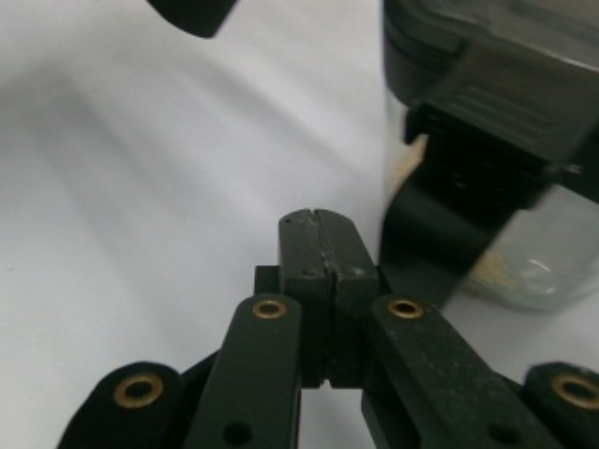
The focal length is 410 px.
Need depth of the surface at 513,238 from the camera. Measure in mm.
=> 139
Now find how far the surface at 317,182 is from the surface at 573,324. Measure in mm.
=> 96
By what amount is the surface at 233,101 deeper than the surface at 317,182, in mm?
=> 28
